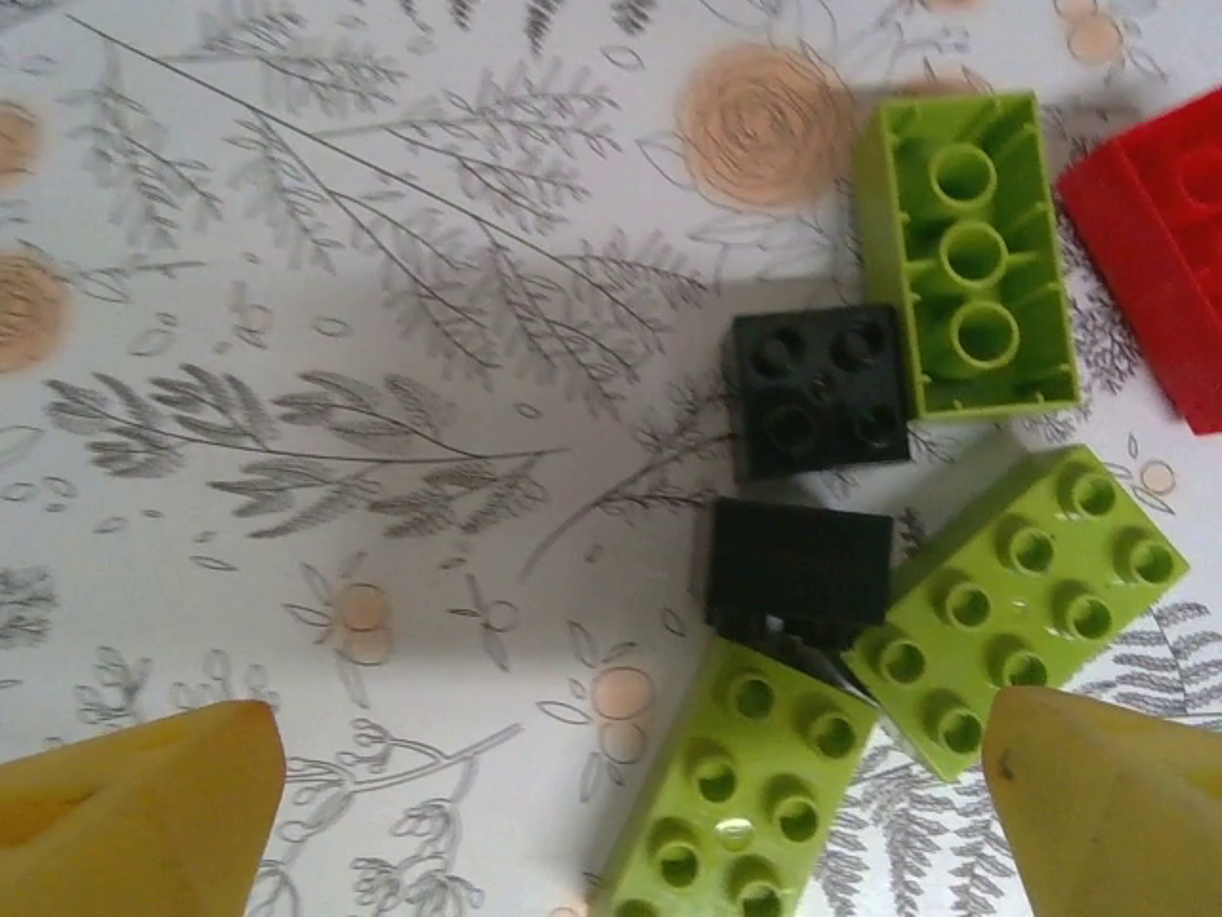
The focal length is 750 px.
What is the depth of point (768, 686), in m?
0.137
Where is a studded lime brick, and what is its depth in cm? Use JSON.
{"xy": [734, 812], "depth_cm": 13.5}
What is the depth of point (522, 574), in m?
0.159
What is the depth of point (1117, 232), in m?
0.153
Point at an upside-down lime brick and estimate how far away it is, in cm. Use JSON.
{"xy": [969, 258], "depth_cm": 15.1}
